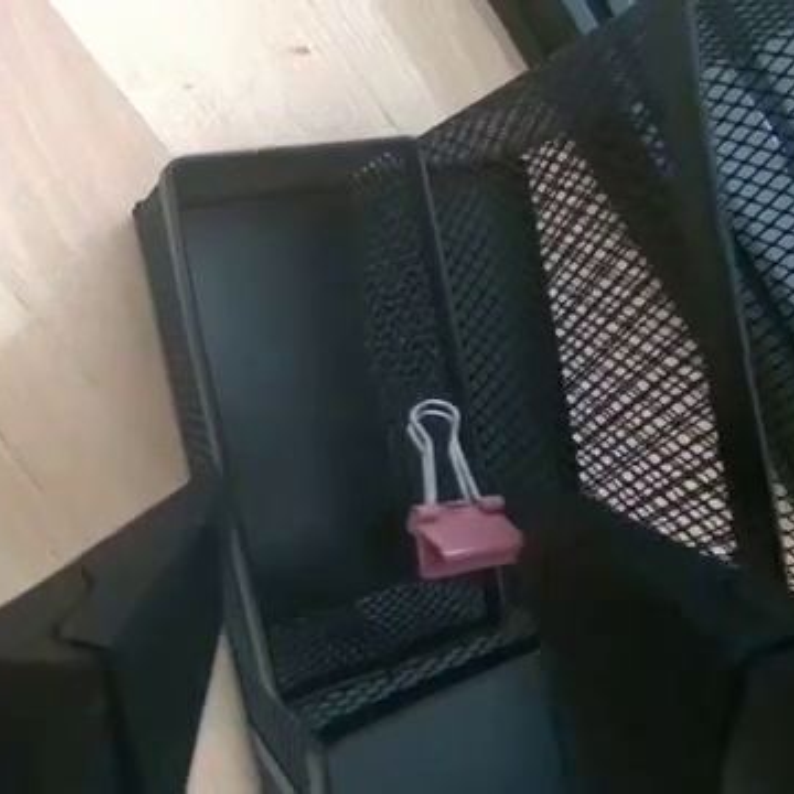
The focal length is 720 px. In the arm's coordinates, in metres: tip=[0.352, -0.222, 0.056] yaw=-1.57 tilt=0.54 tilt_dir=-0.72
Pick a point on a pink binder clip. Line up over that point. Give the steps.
Pink binder clip: at (462, 530)
Going straight down, the gripper lands at: (360, 515)
Error right in the image ≈ 0.008 m
Error up in the image ≈ 0.000 m
Image right, in the arm's axes = (cos(yaw), sin(yaw)) = (cos(-1.57), sin(-1.57)) = (0.001, -1.000)
Image up, in the arm's axes = (-sin(yaw), cos(yaw)) = (1.000, 0.001)
Move = error right × image right + error up × image up = 0.008 × (0.001, -1.000) + 0.000 × (1.000, 0.001) = (0.000, -0.008) m
New position = tip + move = (0.352, -0.222) + (0.000, -0.008) = (0.352, -0.230) m
Distance to move = √(0.000² + (-0.008)²) = 0.008 m
Lined up already (within 0.02 m)? 0.008 < 0.02, so yes
